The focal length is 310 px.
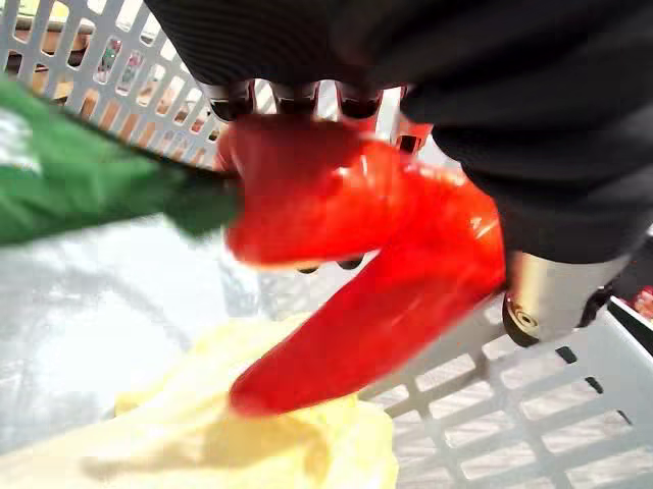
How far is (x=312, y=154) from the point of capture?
3.37 inches

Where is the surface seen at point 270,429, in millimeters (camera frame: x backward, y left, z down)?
(-147, 31, 84)

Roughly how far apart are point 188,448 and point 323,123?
125 millimetres

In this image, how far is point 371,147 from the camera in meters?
0.094

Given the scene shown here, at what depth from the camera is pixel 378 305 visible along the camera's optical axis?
0.109m

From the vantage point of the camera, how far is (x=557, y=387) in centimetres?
15.3

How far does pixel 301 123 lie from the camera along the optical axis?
0.089 meters

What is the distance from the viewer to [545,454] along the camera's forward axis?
0.154 metres

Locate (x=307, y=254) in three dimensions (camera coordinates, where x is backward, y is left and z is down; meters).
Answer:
(-0.098, 0.009, 0.000)

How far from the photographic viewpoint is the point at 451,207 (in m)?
0.117

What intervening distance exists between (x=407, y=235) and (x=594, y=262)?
0.053 metres

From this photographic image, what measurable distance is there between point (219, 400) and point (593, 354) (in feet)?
0.600

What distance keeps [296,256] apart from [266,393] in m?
0.059

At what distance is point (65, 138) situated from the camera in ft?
0.325

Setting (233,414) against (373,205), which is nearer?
(373,205)

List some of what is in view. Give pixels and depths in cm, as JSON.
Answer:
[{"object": "carrot", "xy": [352, 331], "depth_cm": 11.1}, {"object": "pale yellow vegetable", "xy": [255, 448], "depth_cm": 14.3}]

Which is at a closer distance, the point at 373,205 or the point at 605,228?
the point at 605,228

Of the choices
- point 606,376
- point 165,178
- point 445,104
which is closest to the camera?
point 445,104
